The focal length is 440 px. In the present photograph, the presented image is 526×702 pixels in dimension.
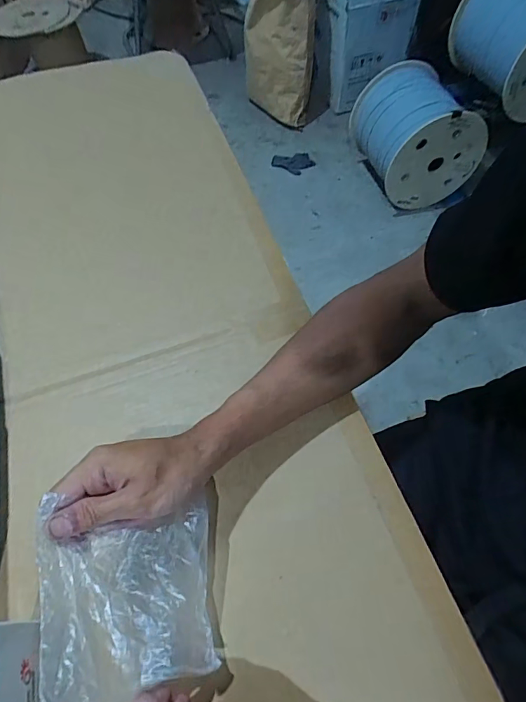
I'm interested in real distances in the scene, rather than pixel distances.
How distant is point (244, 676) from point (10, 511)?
0.794 feet

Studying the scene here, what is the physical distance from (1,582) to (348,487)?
1.015ft

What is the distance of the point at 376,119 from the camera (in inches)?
58.46

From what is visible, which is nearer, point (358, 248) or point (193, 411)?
point (193, 411)

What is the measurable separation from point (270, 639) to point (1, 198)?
63.5 cm

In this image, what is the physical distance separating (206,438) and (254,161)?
1.48 metres

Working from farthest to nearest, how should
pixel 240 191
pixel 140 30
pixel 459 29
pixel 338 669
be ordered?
1. pixel 140 30
2. pixel 459 29
3. pixel 240 191
4. pixel 338 669

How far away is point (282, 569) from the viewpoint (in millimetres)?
368

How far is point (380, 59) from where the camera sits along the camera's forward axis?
1.78 m

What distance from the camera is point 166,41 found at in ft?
7.94

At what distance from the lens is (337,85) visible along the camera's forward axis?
179.6 cm

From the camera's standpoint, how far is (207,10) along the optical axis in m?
2.35

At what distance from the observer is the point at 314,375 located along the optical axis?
39.3cm

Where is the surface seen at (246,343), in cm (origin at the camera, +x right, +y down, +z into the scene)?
(-1.8, -0.8, 48.3)

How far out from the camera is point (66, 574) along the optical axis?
297 millimetres

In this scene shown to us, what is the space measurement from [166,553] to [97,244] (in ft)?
1.27

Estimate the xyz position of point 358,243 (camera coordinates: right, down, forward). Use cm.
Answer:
(32.1, -36.2, 150.4)

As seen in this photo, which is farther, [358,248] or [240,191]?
[358,248]

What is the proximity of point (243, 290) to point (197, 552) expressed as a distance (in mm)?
292

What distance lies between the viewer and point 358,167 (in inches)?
66.73

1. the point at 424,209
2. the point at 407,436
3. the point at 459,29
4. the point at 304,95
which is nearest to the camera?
the point at 407,436

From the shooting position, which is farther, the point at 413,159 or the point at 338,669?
the point at 413,159

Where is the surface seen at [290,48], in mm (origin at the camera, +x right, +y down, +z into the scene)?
(105, -1150, 1691)
